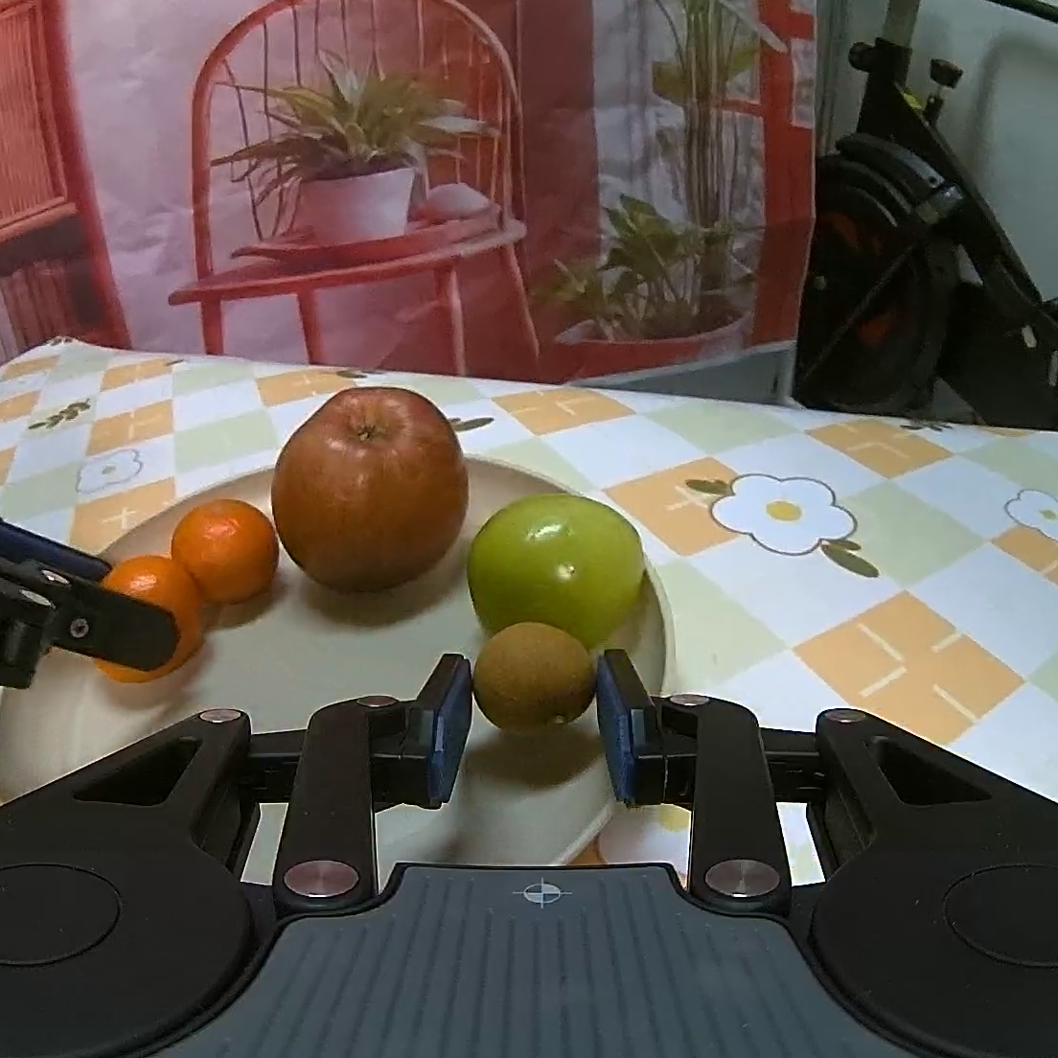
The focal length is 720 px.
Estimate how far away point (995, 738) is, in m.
0.163
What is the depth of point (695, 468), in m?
0.298
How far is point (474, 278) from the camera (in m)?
0.912
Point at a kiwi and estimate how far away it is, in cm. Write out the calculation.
Location: (535, 678)
Edge pixels: (534, 623), (534, 728)
Size in pixels = 728 - 623 = 105 px
Physical size ~ 2.3 cm
Distance = focal length * physical size / size in pixels = 720 * 2.3 / 105 = 15.8 cm
